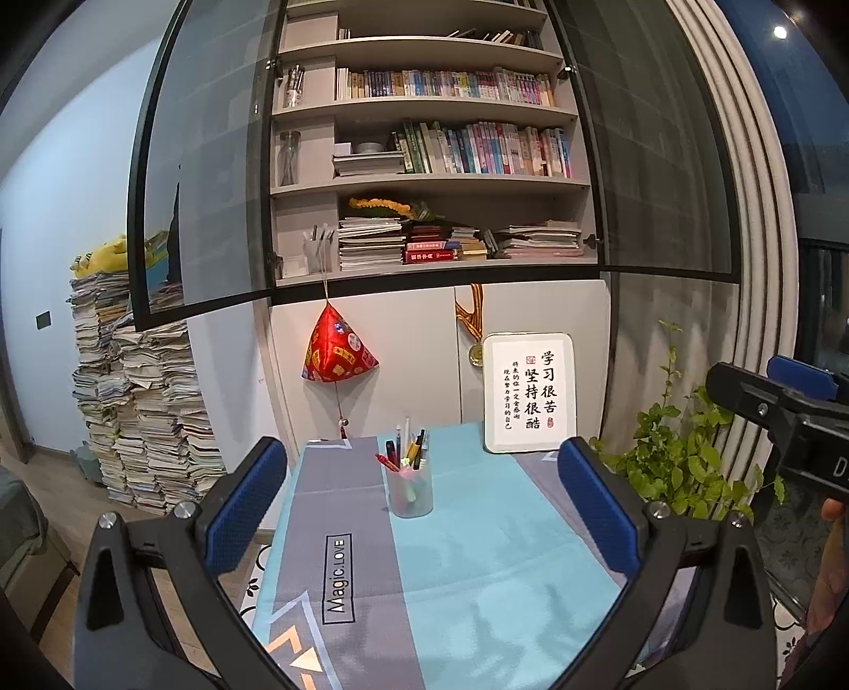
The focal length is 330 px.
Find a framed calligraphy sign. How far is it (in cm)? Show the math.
Pixel: (529, 392)
Edge pixels: (529, 332), (530, 452)
Apparent size = √((530 - 529)² + (452 - 332)²) = 120 px
Actual size ≈ 24.2 cm
Distance from the camera = focal length × actual size / apparent size = 330 × 24.2 / 120 = 66.5 cm
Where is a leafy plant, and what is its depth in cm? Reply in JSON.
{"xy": [685, 457], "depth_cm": 59.4}
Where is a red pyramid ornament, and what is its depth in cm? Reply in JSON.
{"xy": [340, 348], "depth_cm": 74.8}
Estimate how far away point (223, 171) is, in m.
0.562
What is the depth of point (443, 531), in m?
0.421
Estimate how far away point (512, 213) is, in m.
1.098
